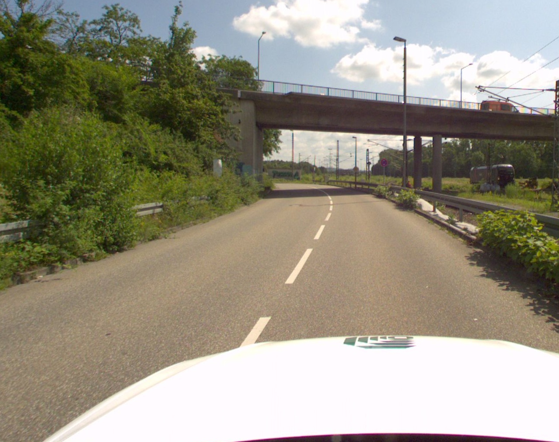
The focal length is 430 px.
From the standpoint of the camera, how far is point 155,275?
748cm

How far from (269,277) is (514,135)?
55383mm

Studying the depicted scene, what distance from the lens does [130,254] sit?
32.2 feet

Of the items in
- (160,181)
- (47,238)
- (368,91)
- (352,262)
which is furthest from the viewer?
(368,91)

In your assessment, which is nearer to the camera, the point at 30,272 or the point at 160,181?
the point at 30,272

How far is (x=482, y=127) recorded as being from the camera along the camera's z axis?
42.7 metres

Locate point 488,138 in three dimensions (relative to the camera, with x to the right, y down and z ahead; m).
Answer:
(27.91, -10.69, 52.07)

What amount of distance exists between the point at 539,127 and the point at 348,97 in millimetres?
26552

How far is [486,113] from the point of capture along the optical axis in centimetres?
3922

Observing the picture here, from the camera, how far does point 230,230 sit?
1356 cm

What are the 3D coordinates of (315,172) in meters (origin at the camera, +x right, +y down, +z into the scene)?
(7.14, -8.93, 79.81)

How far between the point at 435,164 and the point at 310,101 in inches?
661

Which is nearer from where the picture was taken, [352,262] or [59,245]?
[352,262]

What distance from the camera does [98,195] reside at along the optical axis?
9.18m

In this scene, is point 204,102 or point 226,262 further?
point 204,102

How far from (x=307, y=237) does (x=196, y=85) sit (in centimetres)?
2180

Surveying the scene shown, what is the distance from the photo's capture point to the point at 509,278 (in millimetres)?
5641

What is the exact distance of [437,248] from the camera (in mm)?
8312

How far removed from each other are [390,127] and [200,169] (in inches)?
990

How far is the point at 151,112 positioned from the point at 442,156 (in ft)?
97.6

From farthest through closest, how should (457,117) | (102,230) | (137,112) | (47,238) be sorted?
(457,117) → (137,112) → (102,230) → (47,238)

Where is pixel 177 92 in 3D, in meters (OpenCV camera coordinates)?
(-5.45, -7.16, 25.02)

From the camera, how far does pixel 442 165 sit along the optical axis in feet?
140
